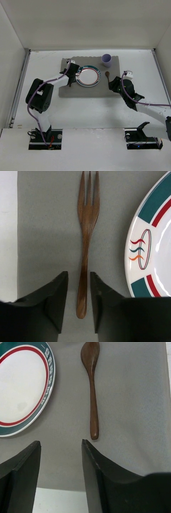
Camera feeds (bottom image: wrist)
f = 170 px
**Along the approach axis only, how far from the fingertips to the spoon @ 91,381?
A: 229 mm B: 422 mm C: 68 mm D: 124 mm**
D

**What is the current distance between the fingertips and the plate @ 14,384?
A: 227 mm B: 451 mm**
A

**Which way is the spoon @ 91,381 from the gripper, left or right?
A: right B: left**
A

